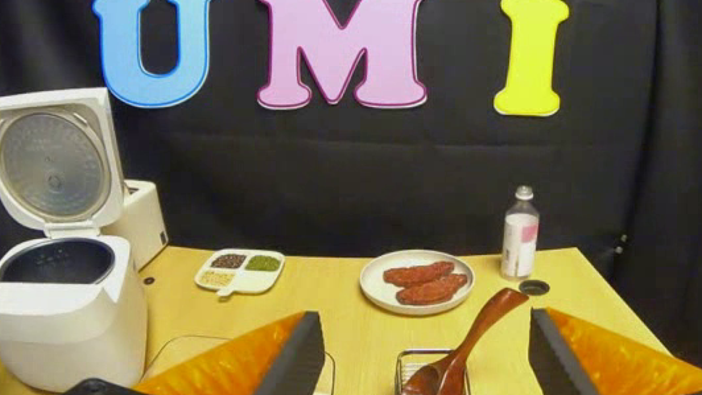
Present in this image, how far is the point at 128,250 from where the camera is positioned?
0.572 metres

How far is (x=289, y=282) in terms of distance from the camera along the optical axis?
776mm

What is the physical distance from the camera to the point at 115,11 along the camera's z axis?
773 mm

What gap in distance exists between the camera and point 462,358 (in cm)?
41.4

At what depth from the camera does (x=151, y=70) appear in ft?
2.726

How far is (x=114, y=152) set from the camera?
54.3 cm

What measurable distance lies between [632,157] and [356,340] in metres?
0.798

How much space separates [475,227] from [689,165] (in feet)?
1.726

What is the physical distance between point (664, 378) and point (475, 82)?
0.826 meters

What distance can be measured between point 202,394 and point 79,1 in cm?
106.9

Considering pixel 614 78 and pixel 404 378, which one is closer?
pixel 404 378

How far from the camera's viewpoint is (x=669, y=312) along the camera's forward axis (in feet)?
2.517

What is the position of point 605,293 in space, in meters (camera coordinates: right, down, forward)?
(0.421, 0.210, 0.617)

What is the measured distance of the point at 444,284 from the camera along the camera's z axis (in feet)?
2.336

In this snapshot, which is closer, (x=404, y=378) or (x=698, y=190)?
(x=404, y=378)

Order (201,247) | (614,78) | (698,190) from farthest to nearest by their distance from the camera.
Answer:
(201,247), (614,78), (698,190)

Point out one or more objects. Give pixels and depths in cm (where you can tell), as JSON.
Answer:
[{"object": "toaster", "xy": [147, 219], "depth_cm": 82.6}, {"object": "cooker", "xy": [57, 311]}, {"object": "small bottle", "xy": [520, 233], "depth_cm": 67.1}, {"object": "wooden spoon", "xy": [466, 344], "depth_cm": 41.8}]

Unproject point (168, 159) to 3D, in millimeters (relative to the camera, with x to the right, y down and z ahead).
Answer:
(-426, -81, 909)
